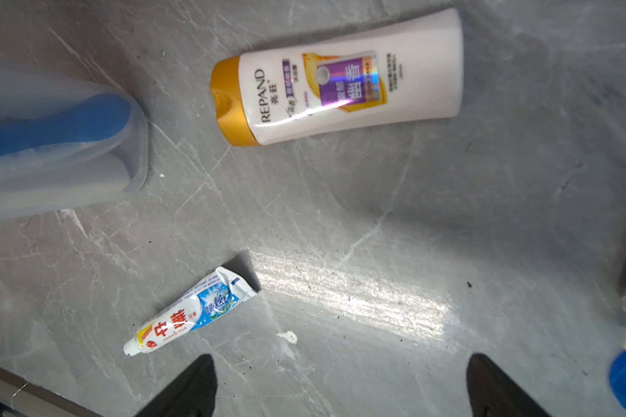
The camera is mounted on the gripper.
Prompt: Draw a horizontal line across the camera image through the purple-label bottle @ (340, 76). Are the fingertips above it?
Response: No.

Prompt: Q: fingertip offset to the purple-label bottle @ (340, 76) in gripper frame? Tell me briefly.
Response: I'd say 0 inches left, 3 inches up and 3 inches forward.

